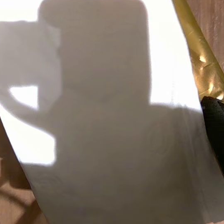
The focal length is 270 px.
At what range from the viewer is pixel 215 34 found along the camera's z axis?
16.9cm

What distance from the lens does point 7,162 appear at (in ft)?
0.58

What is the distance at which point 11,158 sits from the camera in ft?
0.58

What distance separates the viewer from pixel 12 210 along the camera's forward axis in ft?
0.59

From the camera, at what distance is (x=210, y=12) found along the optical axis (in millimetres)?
168

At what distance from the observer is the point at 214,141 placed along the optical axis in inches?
4.12

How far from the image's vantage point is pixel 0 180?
0.18 m

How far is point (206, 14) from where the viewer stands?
16.8 cm

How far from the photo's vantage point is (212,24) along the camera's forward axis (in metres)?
0.17
